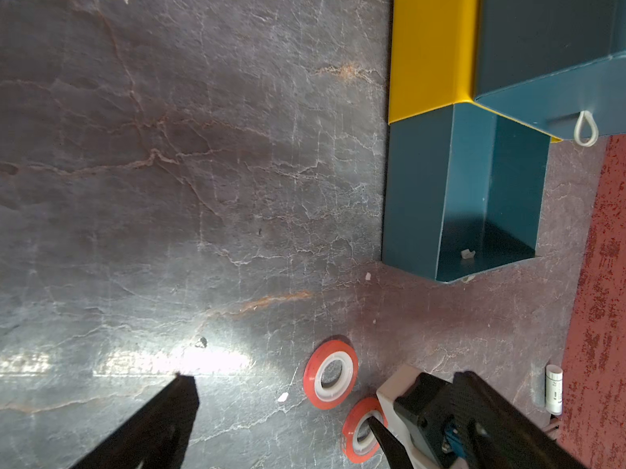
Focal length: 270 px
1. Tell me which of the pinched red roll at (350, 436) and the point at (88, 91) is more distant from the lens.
The pinched red roll at (350, 436)
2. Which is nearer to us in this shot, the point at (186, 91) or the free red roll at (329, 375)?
The point at (186, 91)
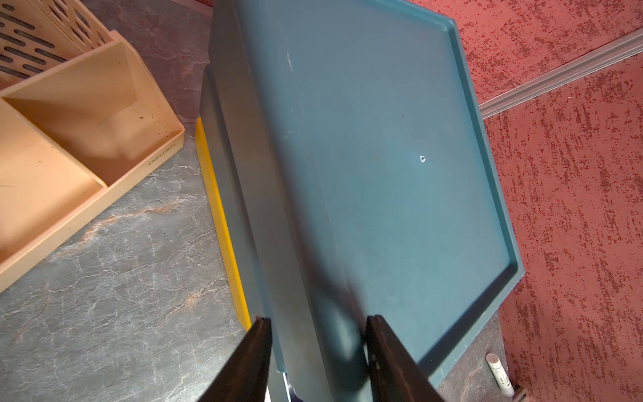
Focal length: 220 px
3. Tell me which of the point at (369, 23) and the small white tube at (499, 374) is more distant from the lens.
The small white tube at (499, 374)
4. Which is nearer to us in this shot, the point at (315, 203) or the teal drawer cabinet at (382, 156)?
The point at (315, 203)
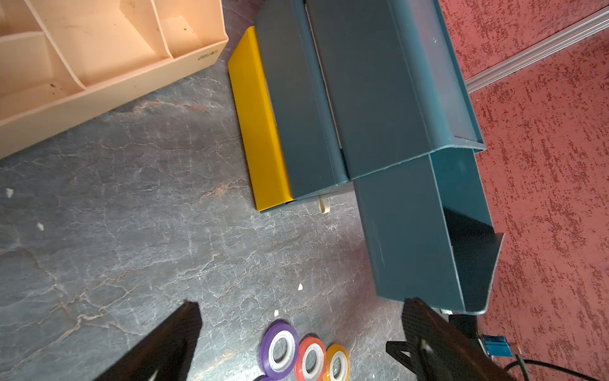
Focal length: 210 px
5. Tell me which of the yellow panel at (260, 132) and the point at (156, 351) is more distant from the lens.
The yellow panel at (260, 132)
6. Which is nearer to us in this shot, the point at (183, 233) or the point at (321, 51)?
The point at (321, 51)
